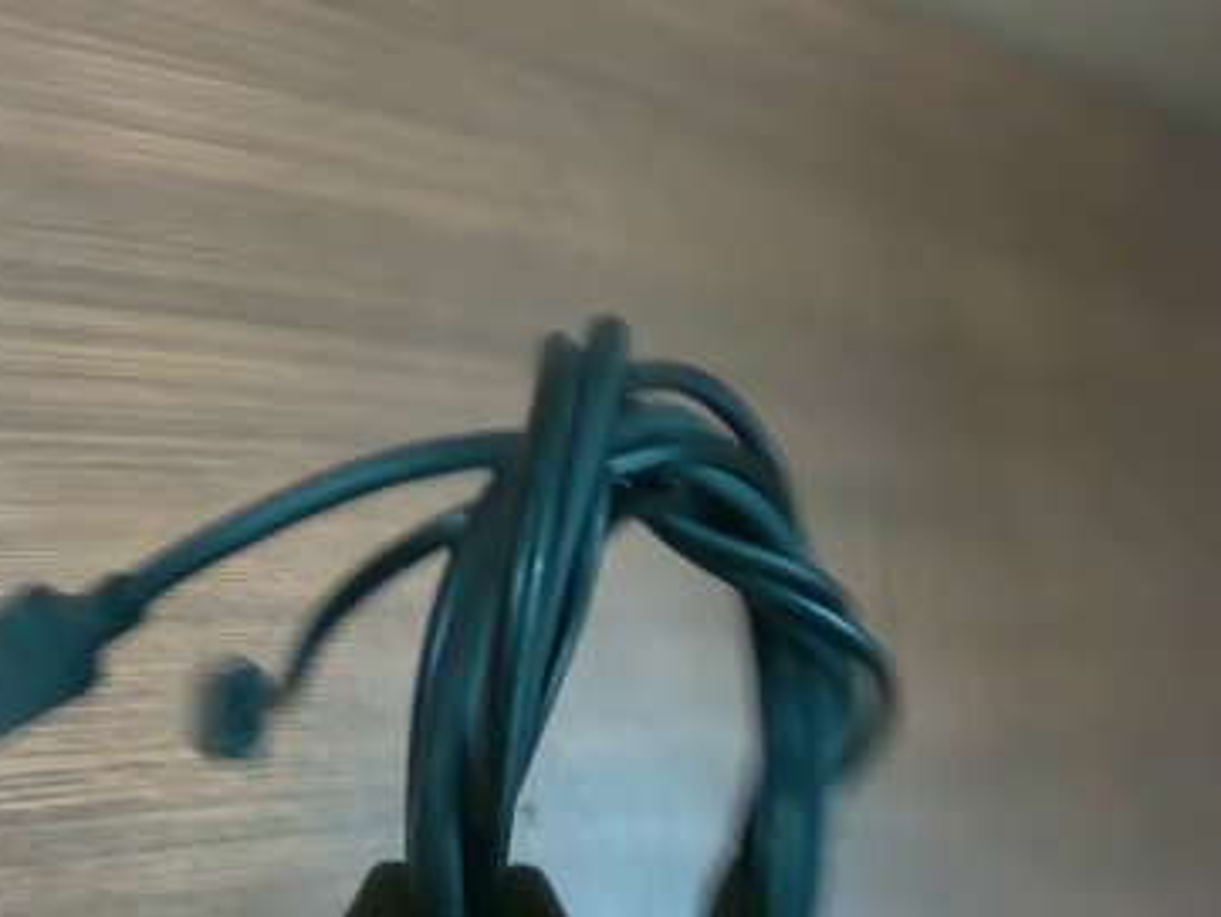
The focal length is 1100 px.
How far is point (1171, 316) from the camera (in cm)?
66.6
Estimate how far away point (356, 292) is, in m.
0.39
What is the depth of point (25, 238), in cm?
34.0
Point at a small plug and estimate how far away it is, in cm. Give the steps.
Position in the image: (235, 702)
Edge pixels: (215, 757), (248, 661)
Size in the image = sqrt((248 - 215)**2 + (757 - 661)**2) = 102 px
Physical size ~ 3.1 cm
Depth = focal length * physical size / size in the image = 1100 * 3.1 / 102 = 33.4 cm
